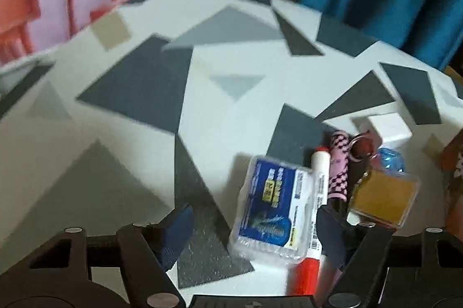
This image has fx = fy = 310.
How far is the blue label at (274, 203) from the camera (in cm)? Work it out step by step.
Physical span: about 3.1 cm
Edge pixels: (248, 197), (291, 207)
Span in pixels = sqrt((291 - 248)^2 + (207 - 197)^2) = 44 px
Depth = focal length * physical span / span in pixels = 310 * 3.1 / 44 = 21.8 cm
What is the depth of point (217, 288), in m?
0.190
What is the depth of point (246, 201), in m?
0.209
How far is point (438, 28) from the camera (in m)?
0.467
